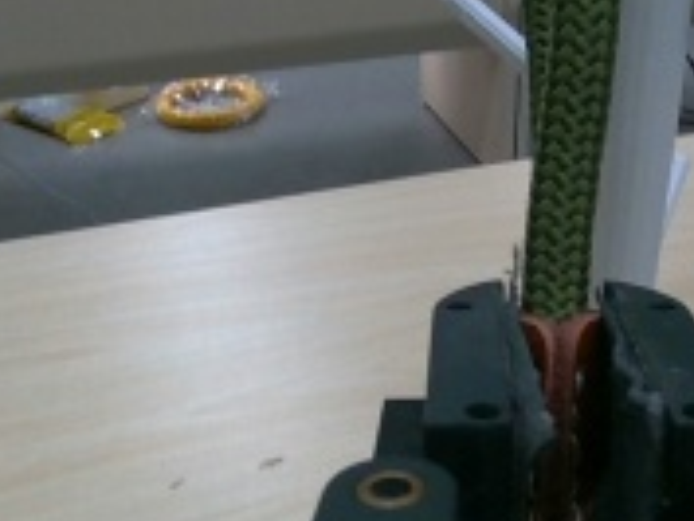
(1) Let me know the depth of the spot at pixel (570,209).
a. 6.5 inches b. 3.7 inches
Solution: b
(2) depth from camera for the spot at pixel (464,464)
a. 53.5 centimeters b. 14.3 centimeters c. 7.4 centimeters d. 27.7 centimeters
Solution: c
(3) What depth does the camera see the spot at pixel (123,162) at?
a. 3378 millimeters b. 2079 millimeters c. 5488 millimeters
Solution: b
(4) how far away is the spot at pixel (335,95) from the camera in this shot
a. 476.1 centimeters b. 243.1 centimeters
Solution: b
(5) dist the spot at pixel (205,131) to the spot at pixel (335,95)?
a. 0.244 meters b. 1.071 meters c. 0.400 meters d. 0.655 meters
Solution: c
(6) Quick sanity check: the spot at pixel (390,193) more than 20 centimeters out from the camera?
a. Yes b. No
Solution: a
